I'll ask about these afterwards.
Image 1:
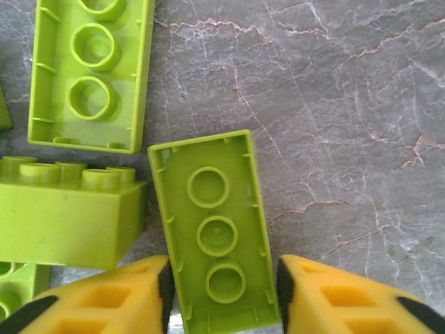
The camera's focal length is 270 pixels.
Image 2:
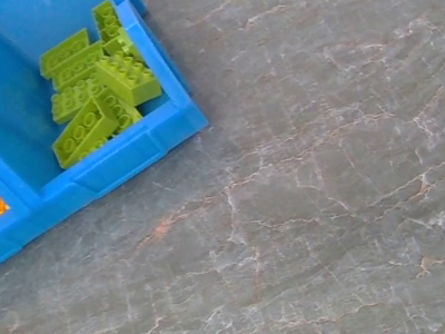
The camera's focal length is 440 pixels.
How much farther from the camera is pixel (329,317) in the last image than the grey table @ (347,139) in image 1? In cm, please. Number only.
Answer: 17.2
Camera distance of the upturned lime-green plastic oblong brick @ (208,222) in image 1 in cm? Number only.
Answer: 9.0
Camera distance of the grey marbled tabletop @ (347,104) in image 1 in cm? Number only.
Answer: 10.0
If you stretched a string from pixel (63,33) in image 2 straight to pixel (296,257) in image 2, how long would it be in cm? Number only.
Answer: 35.7
